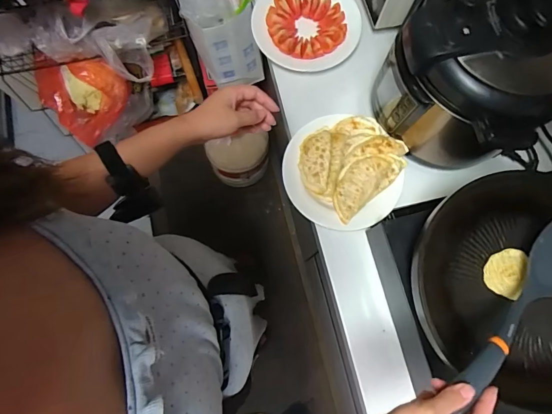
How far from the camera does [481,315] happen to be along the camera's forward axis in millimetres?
520

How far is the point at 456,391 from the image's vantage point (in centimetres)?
37.5

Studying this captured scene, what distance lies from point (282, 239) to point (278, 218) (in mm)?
88

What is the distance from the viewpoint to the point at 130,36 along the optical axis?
2.869ft

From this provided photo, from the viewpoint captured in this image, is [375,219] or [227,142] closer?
[375,219]

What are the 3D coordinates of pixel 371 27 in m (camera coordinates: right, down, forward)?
(0.196, -0.369, 0.751)

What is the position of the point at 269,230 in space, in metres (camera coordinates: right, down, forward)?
(-0.026, 0.091, 1.437)

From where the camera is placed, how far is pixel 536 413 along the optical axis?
47.7cm

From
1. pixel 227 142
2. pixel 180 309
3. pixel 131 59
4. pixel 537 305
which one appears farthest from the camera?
pixel 227 142

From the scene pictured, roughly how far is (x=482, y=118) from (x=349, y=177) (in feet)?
0.750

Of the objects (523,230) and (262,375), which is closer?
(523,230)

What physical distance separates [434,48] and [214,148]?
846 mm

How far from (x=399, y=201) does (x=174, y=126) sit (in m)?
0.447

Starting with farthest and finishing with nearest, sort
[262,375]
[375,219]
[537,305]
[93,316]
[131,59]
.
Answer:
[262,375]
[131,59]
[375,219]
[537,305]
[93,316]

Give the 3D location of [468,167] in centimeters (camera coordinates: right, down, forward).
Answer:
(37.4, -7.6, 71.0)

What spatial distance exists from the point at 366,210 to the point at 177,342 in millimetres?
445

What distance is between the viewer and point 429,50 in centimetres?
49.3

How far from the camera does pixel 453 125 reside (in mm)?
620

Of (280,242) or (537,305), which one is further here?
(280,242)

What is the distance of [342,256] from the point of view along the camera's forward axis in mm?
702

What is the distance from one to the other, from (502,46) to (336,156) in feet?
0.952

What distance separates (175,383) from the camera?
288 mm

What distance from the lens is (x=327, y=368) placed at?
1326 millimetres
